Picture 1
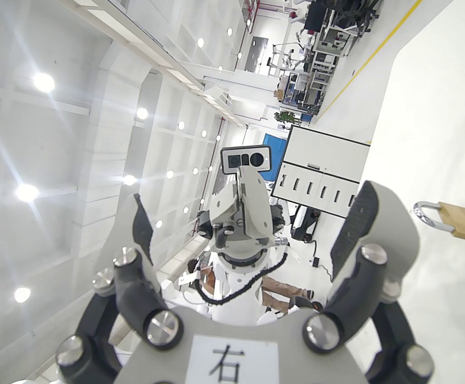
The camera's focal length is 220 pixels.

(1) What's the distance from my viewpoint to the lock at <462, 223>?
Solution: 0.20 meters
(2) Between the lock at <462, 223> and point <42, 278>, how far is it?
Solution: 4.47 meters
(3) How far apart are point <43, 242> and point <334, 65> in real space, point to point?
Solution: 7.05 meters
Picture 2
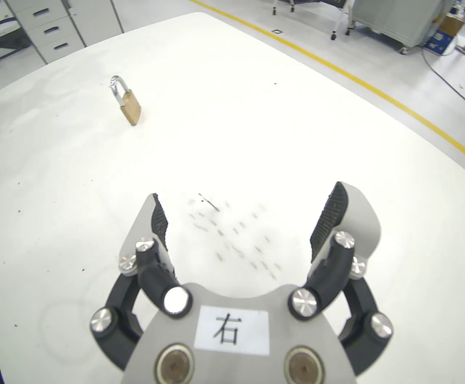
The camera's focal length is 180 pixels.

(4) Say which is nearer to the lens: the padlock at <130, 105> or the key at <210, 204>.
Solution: the key
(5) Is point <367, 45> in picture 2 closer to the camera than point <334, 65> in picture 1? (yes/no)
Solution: yes
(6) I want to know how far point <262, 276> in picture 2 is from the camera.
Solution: 0.16 meters
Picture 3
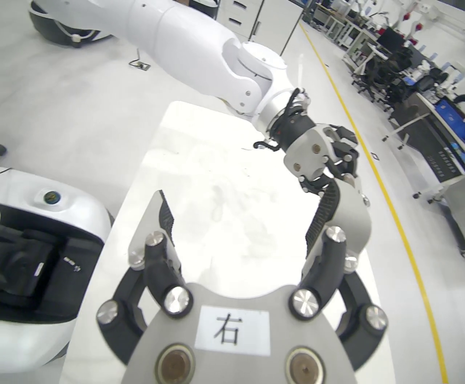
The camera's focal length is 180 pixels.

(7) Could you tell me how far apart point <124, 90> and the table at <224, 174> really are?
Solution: 1.57 meters
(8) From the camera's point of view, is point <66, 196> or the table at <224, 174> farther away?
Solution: point <66, 196>
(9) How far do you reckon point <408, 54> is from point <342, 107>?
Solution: 1.92 meters
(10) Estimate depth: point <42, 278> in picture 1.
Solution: 3.17 meters
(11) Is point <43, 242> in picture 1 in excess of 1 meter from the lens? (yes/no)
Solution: yes
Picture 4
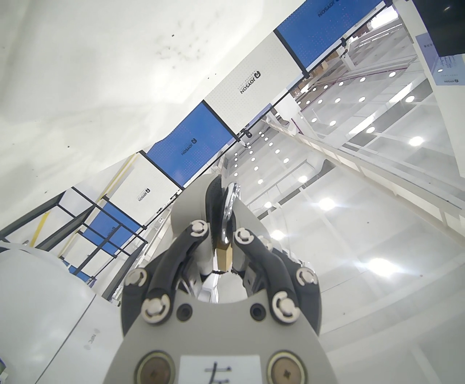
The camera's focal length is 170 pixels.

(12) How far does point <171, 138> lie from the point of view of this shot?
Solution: 3.12 meters
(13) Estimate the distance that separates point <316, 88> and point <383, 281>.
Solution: 8.80 meters
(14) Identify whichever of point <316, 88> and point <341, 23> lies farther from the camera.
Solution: point <316, 88>
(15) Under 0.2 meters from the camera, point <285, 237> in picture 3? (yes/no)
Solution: no
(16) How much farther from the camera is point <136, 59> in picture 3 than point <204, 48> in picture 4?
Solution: 1.48 meters
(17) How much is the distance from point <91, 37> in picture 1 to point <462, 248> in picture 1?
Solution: 3.94 meters
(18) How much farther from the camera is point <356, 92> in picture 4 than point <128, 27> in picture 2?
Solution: 5.12 meters
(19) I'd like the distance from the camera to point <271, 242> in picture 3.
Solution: 0.38 meters
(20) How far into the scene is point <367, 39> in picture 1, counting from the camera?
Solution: 3.41 meters
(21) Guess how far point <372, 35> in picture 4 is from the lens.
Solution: 6.85 meters
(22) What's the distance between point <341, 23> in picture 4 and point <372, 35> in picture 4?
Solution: 8.26 meters
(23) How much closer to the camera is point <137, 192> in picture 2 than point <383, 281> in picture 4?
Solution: 5.00 meters
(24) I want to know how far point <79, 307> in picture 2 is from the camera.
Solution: 0.15 meters
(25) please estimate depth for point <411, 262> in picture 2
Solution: 0.17 meters
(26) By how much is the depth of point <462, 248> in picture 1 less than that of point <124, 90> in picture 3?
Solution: 1.22 meters
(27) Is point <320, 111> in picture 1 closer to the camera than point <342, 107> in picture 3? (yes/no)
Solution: no
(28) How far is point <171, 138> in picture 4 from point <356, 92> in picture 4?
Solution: 8.68 meters
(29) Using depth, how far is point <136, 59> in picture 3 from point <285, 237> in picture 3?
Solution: 2.22 meters
